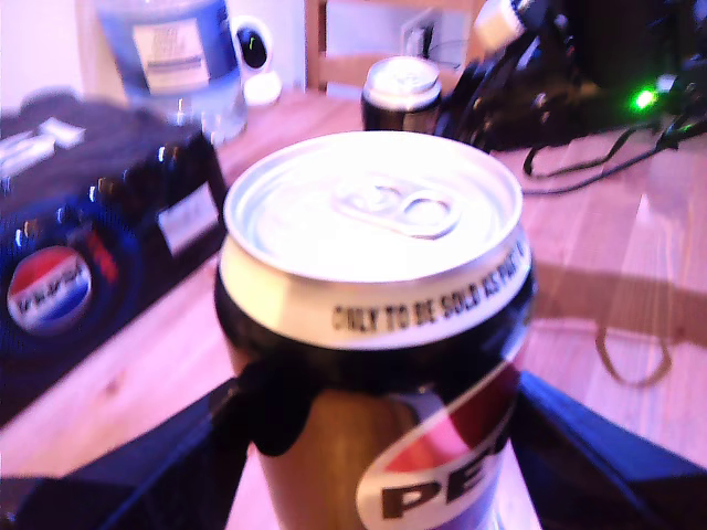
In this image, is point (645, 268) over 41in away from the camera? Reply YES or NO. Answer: NO.
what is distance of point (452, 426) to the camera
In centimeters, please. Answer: Maybe 9.0cm.
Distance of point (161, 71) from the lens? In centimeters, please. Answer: Roughly 59.0cm.
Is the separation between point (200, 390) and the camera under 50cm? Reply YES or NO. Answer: YES.
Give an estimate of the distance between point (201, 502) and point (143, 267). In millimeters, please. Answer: Looks like 371mm.
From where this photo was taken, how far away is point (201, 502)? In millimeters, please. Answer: Approximately 97mm.
